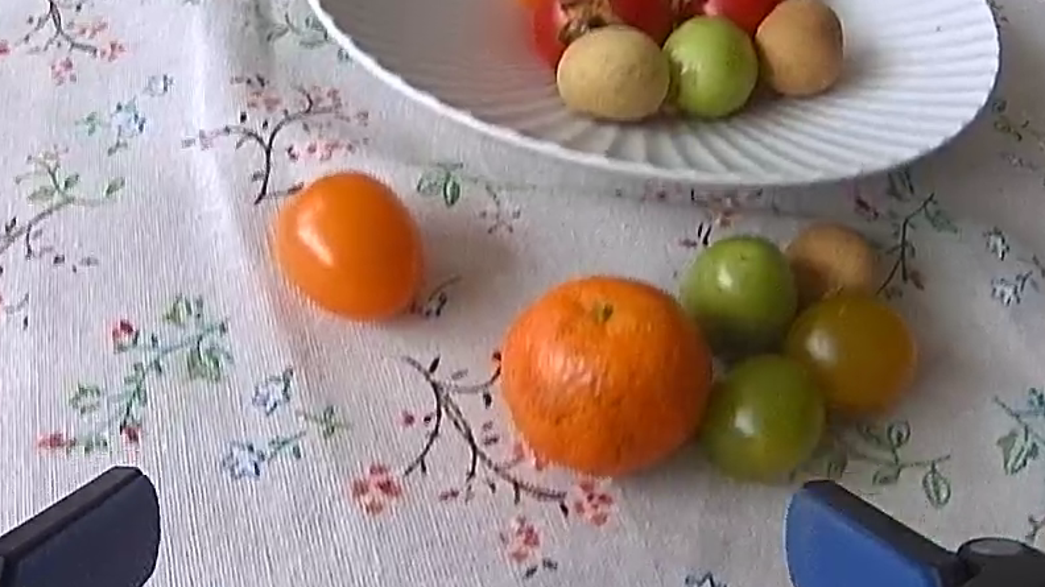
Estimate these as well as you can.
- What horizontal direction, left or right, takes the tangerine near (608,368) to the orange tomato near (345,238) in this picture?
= left
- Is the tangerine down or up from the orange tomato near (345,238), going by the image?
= down
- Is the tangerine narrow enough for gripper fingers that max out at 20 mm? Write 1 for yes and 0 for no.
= 0
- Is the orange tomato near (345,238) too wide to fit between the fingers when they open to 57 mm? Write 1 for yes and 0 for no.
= 0
